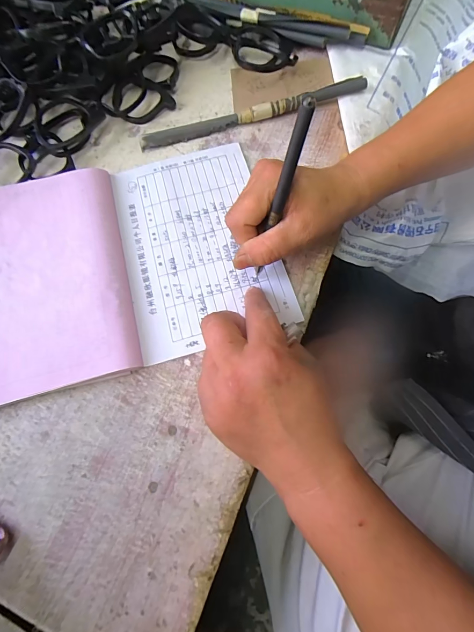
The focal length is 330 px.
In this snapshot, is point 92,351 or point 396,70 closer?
point 92,351

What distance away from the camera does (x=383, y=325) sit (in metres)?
0.546

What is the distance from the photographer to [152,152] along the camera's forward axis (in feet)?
1.036

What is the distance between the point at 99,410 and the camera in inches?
9.80

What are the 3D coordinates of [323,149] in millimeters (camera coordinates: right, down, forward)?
(84, -162, 309)

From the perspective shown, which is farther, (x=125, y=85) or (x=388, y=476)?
(x=125, y=85)

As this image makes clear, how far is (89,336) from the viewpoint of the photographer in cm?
25.0

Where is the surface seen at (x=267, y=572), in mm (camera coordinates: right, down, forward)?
(26, 226, 309)

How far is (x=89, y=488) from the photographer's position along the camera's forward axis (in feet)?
0.768

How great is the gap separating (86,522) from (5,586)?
6.0cm

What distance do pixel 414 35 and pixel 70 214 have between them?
1.356 ft

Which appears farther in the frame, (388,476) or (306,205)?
(388,476)

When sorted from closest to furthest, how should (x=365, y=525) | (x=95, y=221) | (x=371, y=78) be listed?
(x=365, y=525) < (x=95, y=221) < (x=371, y=78)

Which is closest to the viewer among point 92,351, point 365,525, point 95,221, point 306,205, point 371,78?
point 365,525

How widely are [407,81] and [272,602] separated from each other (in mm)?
508

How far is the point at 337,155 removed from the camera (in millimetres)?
304

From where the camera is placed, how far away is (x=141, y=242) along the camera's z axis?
0.937 ft

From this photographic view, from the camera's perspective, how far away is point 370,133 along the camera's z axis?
305 mm

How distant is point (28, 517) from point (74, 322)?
0.135m

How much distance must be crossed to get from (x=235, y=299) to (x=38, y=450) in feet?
0.596

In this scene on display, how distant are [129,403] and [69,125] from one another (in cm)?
29.2

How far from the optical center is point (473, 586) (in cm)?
19.4

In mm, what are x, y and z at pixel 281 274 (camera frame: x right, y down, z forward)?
(36, -35, 270)
